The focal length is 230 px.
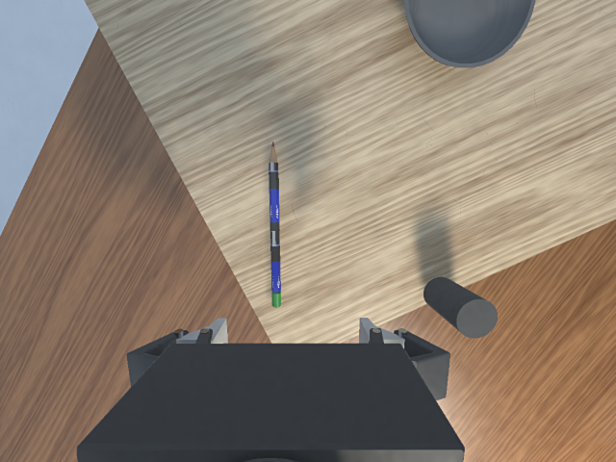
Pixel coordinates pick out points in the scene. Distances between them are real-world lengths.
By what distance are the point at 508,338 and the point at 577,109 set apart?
21.9 centimetres

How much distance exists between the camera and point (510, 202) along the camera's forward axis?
215mm

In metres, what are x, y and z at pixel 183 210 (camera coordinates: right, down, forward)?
(-0.109, -0.018, 0.206)

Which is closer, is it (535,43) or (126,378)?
(535,43)

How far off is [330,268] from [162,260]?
15.3cm

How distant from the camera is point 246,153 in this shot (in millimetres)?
200

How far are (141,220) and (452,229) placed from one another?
280 mm

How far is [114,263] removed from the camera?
21.1 centimetres

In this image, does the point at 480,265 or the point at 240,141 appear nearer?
the point at 240,141

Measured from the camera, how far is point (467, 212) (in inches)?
8.46

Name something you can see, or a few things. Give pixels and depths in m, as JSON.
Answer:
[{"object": "cylinder", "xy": [461, 307], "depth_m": 0.177}, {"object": "pencil", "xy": [274, 228], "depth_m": 0.203}, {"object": "bowl", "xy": [467, 28], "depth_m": 0.188}]

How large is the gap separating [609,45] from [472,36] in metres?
0.122

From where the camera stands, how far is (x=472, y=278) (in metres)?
0.225

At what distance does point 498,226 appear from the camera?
0.218 meters

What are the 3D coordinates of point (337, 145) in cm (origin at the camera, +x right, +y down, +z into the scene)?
(2.5, -7.3, 20.2)

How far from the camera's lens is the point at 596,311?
23.5cm

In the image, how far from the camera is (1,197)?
0.812 m
